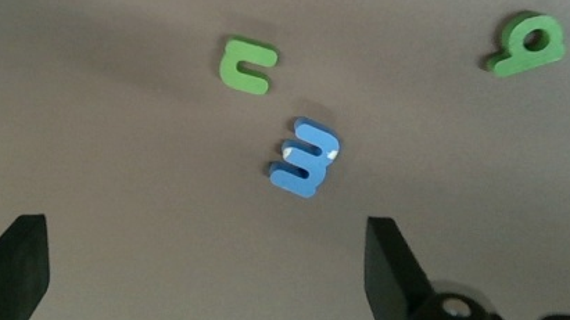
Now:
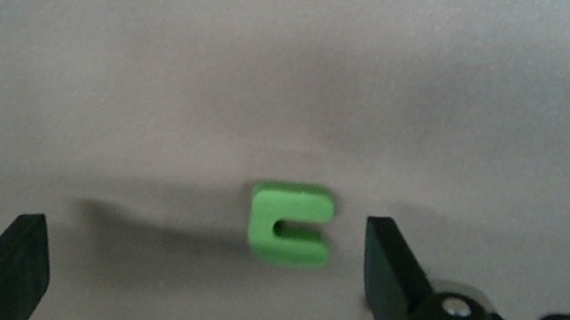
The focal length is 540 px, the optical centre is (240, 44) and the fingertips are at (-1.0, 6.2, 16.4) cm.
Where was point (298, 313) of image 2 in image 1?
[243, 123]
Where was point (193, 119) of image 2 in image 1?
out of view
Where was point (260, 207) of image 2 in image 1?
[230, 50]
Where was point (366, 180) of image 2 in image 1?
[302, 48]
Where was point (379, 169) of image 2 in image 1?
[311, 41]
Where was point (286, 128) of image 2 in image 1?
[256, 3]
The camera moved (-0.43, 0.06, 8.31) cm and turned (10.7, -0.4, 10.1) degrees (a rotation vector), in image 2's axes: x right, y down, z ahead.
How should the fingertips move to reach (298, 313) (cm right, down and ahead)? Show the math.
In image 1: (243, 123)
Lens distortion: small
Without the rotation = (243, 123) rotated by (-10.7, 0.4, -10.1) degrees = (271, 227)
Parallax in y = 227 - 313 = -86 px
Pixels from centre = 227 - 44 = 183 px
Depth = (focal length · move down - pixels from centre · move ahead) / parallax = (540 · 0.06 - 183 · 8.31) / (-86) = (32.4 - 1520.73) / (-86) = -1488.33 / (-86) = 17.3 cm
Right of the camera = (x - centre x) · depth / focal length = (298 - 240) · 17.3 / 540 = 1.9 cm
Down from the camera = (y - centre y) · depth / focal length = (313 - 44) · 17.3 / 540 = 8.6 cm
From the fingertips = (right, down, depth) - fingertips = (1.9, 8.6, 17.3) - (-1.0, 6.2, 16.4) = (2.9, 2.4, 0.9) cm
Would closing now pinch that exact spot? no
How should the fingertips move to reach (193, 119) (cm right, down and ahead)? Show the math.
In image 1: out of view, so can't triangulate
Estimated depth ≈ 16.1 cm
Right of the camera = (x - centre x) · depth / focal length = (193 - 240) · 16.1 / 540 = -1.4 cm
Down from the camera = (y - centre y) · depth / focal length = (119 - 44) · 16.1 / 540 = 2.2 cm
From the fingertips = (right, down, depth) - fingertips = (-1.4, 2.2, 16.1) - (-1.0, 6.2, 16.4) = (-0.4, -4.0, -0.3) cm
Would closing now pinch that exact spot? no
